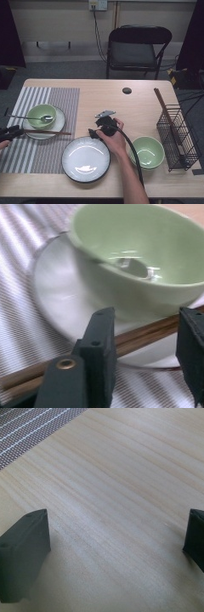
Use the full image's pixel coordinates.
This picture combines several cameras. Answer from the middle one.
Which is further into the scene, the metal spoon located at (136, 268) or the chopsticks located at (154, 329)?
metal spoon

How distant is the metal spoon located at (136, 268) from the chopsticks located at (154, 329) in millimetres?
91

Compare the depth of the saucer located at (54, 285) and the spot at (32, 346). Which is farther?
saucer located at (54, 285)

